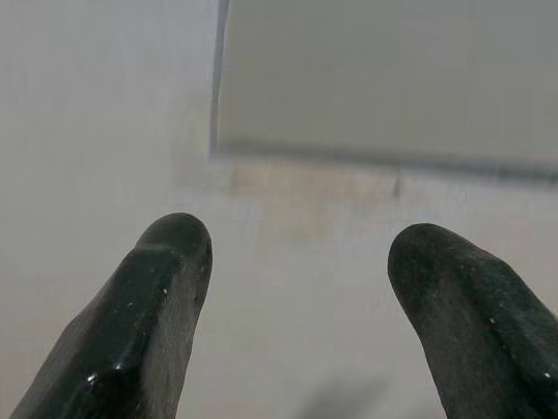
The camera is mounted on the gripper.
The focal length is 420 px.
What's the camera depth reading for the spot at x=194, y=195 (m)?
0.214 metres
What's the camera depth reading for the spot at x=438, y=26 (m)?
0.183 metres
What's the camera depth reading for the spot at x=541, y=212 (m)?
0.233 metres
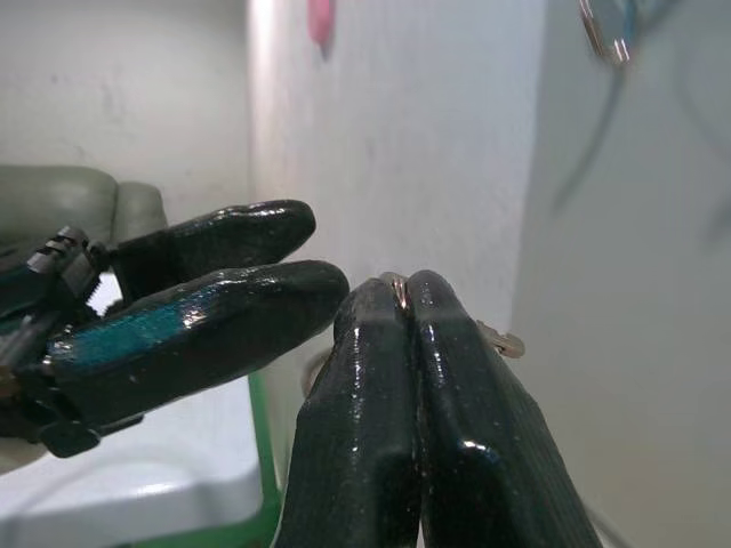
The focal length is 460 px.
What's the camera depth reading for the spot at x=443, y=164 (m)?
0.301 metres
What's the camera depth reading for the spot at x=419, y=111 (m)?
0.325 metres
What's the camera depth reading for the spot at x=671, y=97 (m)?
0.148 metres
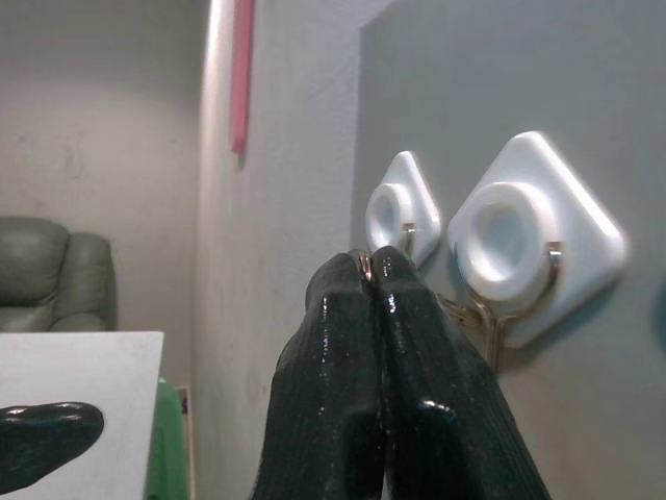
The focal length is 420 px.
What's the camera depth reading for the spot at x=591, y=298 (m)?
0.085 metres
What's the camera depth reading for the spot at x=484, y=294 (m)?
0.102 metres
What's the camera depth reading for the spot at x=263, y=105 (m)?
0.425 metres
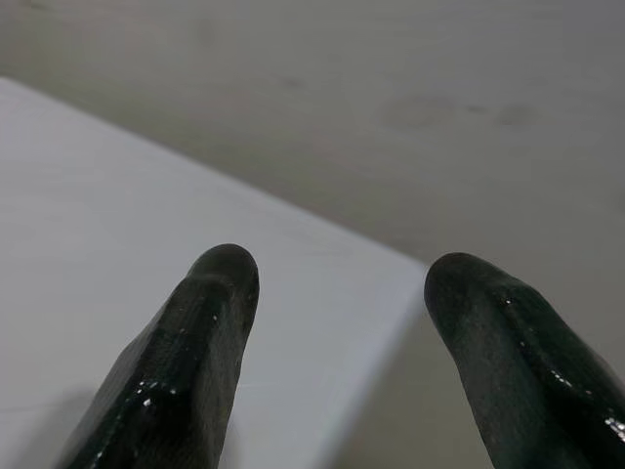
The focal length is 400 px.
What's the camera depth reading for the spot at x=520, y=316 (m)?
0.069 metres
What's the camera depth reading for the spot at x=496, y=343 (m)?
0.071 metres
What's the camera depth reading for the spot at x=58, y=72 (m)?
0.903 metres
